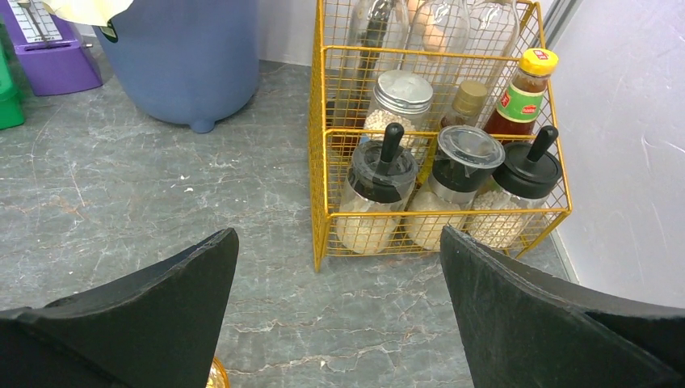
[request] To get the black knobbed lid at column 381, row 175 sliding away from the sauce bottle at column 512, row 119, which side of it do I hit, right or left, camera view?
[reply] right
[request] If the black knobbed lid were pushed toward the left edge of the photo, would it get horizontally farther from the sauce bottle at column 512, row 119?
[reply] yes
